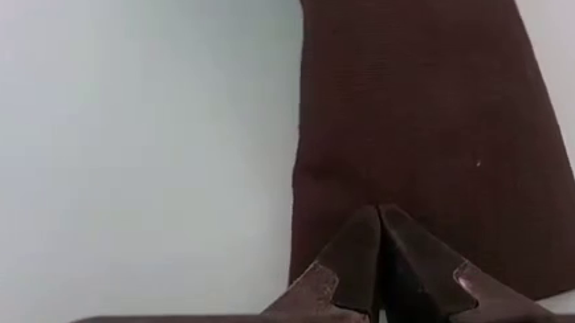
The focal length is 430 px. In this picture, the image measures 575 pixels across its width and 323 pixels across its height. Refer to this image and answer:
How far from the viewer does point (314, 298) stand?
6.3 cm

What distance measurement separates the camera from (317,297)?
63mm

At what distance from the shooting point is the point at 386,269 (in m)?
0.09

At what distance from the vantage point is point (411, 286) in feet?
0.24

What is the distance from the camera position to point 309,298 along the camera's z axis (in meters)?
0.06

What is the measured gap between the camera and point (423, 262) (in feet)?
0.24

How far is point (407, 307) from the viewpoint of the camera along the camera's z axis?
7.5 cm

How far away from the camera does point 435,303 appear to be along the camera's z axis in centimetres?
6.0

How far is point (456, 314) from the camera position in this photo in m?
0.06
